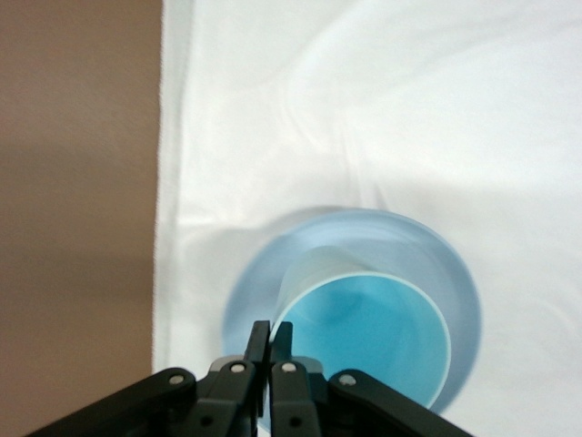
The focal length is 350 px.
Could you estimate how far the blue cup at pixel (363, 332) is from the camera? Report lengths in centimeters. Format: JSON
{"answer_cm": 23.9}
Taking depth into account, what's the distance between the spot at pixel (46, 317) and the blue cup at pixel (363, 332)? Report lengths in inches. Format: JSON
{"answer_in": 9.4}
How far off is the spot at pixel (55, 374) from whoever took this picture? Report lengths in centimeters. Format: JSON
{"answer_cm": 27.7}
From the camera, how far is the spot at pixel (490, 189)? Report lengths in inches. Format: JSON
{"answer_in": 10.8}
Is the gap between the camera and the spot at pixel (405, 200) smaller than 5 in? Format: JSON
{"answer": false}
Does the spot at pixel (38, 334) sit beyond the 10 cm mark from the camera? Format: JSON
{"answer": true}
